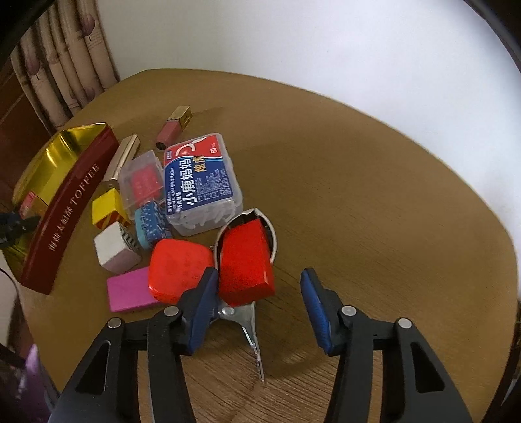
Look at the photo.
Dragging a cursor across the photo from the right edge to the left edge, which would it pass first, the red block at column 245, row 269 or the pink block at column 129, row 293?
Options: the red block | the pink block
the red block
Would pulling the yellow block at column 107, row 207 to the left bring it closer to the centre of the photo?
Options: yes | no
no
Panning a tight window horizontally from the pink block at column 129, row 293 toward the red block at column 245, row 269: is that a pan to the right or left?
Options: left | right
right
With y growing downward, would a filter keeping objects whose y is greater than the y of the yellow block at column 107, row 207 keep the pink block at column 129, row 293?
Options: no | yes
yes
